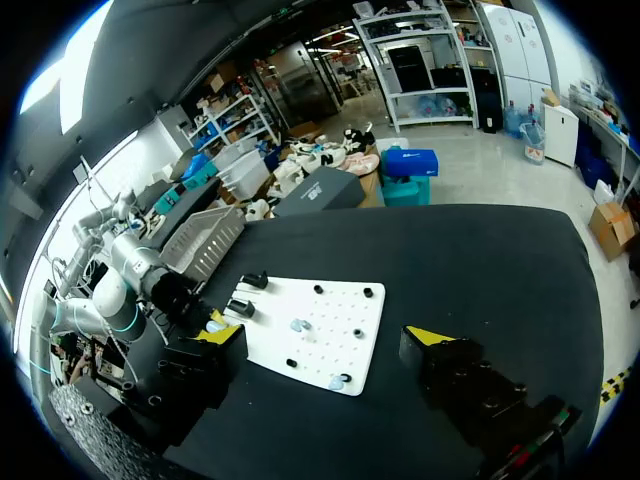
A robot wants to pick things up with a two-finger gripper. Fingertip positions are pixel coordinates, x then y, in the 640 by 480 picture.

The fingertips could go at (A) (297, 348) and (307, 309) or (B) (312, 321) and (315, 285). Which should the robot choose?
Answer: A

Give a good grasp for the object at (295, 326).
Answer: [[293, 342], [314, 314]]

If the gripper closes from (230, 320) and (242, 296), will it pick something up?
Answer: Yes

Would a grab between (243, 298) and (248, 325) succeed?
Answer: Yes

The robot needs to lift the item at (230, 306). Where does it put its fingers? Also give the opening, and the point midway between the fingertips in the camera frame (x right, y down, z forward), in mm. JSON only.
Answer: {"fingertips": [[240, 323], [251, 299]], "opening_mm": 50, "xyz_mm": [-141, 108, 351]}

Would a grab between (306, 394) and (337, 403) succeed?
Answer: No

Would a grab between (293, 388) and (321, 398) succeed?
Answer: No

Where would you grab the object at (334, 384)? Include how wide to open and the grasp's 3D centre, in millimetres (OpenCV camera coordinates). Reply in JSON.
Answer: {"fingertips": [[320, 379], [367, 390]], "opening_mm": 61, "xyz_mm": [22, 157, 210]}

